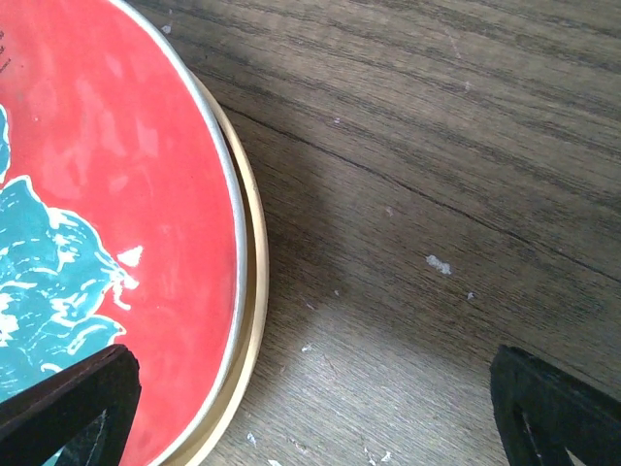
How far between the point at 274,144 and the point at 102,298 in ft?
0.324

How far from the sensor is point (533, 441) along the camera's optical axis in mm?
79

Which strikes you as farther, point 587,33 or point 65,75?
point 65,75

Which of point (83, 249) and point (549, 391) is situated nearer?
point (549, 391)

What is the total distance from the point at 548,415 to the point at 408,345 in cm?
6.6

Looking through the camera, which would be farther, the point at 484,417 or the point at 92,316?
the point at 92,316

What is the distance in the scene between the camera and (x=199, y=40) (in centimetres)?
16.9

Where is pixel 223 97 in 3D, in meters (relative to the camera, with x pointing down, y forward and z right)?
(-0.059, 0.165, -0.037)

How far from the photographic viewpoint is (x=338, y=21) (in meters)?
0.147

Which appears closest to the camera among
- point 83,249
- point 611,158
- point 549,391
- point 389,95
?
point 549,391

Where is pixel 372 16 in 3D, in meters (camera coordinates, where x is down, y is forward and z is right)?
(-0.082, 0.143, 0.024)

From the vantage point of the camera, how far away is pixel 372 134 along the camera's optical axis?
143mm

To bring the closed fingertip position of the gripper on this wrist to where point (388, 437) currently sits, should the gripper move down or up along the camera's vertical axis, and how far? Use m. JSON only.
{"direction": "down", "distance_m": 0.042}

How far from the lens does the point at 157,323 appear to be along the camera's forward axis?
153mm

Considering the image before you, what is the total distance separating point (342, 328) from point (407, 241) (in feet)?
0.137

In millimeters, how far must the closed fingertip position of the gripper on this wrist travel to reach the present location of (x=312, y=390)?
62

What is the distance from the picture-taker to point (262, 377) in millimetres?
157

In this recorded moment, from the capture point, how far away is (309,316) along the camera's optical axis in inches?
5.93

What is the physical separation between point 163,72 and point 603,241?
6.14 inches

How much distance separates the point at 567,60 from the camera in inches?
4.77

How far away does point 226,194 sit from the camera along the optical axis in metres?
0.130

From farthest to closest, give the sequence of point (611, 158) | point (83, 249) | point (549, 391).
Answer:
point (83, 249) → point (611, 158) → point (549, 391)

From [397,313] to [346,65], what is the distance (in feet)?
0.315

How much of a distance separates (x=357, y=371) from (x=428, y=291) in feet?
0.134

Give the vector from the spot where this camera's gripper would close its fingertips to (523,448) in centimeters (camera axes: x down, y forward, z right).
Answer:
(1.2, -1.5, 4.5)

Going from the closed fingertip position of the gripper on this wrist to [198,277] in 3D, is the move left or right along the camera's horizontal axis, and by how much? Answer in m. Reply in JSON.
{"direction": "left", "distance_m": 0.043}

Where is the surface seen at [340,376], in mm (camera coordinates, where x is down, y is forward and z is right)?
(55, 146, 12)
